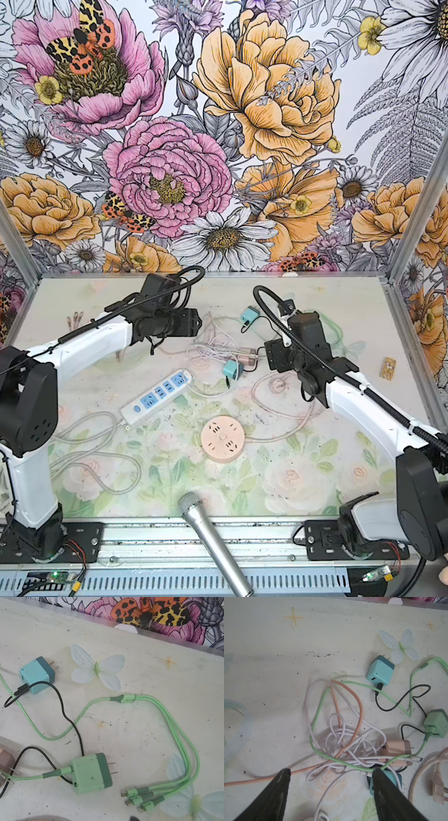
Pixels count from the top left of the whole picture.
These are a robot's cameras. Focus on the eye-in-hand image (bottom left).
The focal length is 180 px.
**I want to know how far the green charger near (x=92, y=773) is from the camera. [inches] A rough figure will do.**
9

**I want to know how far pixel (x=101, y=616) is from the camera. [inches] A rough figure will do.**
17

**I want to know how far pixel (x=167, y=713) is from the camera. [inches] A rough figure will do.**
13

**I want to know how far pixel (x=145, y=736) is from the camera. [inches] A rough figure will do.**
12

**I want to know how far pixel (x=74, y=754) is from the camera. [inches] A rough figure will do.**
10

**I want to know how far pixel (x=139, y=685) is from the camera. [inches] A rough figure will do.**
14

